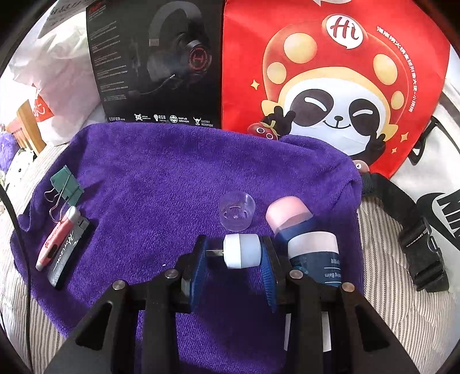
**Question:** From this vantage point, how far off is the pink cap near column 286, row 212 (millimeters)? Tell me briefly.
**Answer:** From the lens, the pink cap near column 286, row 212 is about 125 mm away.

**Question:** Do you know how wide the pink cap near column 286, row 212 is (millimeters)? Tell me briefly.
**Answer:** The breadth of the pink cap near column 286, row 212 is about 32 mm.

